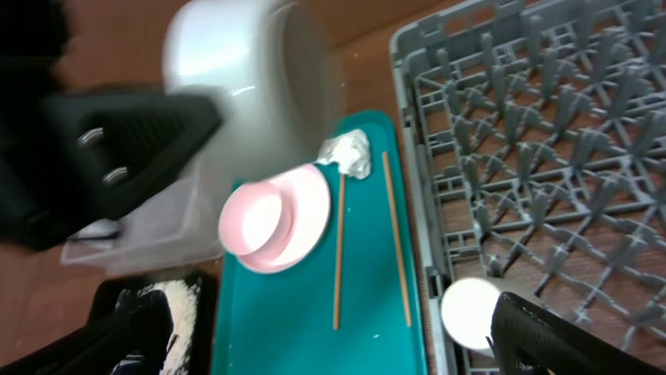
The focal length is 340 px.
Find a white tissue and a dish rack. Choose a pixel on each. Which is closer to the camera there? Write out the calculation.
White tissue: at (346, 150), depth ≈ 49.3 cm
Dish rack: at (531, 83), depth ≈ 43.9 cm
Compare the depths: 43.9 < 49.3
Closer to the camera: dish rack
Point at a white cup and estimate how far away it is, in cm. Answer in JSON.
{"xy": [472, 293], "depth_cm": 28.0}
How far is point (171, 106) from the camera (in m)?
0.167
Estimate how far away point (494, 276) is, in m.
0.330
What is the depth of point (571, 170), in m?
0.365
